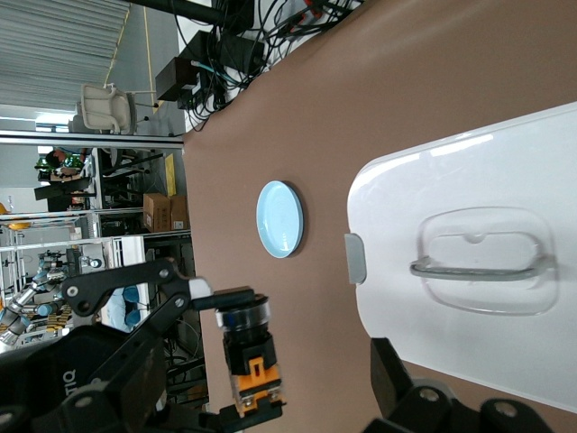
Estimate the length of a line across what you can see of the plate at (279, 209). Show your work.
Physical size ≈ 18.4 cm
Edges: (279, 181), (279, 257)
Size in pixels = 257 - 181 = 76 px
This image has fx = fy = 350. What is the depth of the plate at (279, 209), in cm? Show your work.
Depth = focal length * physical size / size in pixels = 350 * 18.4 / 76 = 84.7 cm
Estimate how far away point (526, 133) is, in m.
0.280
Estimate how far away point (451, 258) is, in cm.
34.6
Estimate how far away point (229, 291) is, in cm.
21.8
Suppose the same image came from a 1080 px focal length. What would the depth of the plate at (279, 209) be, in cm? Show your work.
Depth = focal length * physical size / size in pixels = 1080 * 18.4 / 76 = 261.5 cm
